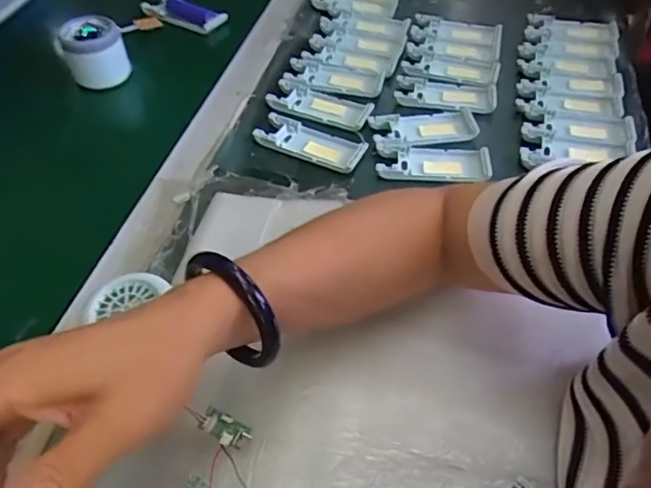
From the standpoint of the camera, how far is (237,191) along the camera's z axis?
47.8cm

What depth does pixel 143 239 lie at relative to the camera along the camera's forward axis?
0.439m

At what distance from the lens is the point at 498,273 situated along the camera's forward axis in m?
0.314

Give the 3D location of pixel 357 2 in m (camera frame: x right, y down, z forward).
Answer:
(0.041, -0.307, 0.694)

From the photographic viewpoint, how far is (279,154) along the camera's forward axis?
519mm

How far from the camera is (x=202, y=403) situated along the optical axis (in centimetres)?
31.8

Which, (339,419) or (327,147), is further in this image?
(327,147)

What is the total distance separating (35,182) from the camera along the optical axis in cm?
88.2

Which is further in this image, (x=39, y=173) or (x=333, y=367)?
(x=39, y=173)

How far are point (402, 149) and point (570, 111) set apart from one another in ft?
0.616

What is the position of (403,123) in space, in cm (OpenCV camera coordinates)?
(7.9, -12.0, 53.8)

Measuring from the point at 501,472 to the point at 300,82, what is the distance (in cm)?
42.7

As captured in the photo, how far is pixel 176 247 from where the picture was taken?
1.402ft

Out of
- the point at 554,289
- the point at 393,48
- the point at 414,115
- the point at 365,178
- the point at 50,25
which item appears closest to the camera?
the point at 554,289

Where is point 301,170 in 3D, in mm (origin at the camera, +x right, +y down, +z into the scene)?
(-22, -68, 504)

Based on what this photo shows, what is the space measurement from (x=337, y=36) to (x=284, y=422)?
0.476 m

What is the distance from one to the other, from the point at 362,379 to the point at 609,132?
36.4 cm

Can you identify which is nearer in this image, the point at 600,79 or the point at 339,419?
the point at 339,419

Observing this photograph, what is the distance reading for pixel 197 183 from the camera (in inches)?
18.83

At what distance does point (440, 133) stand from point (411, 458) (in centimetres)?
32.7

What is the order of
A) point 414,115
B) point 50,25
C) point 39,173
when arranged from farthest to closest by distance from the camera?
point 50,25 > point 39,173 > point 414,115

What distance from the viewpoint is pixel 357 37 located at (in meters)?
0.644
